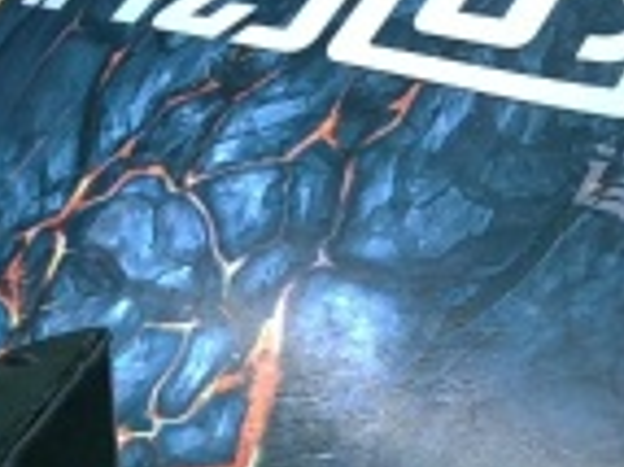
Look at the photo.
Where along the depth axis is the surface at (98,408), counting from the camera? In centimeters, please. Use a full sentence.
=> In this image, the depth of the surface at (98,408) is roughly 9.1 centimeters.
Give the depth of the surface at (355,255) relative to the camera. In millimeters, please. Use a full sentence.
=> The surface at (355,255) sits 133 millimeters from the camera.
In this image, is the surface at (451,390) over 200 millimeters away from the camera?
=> No.
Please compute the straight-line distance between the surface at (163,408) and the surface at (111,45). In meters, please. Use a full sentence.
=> The straight-line distance between the surface at (163,408) and the surface at (111,45) is 0.085 meters.
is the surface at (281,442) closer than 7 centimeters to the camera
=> No.
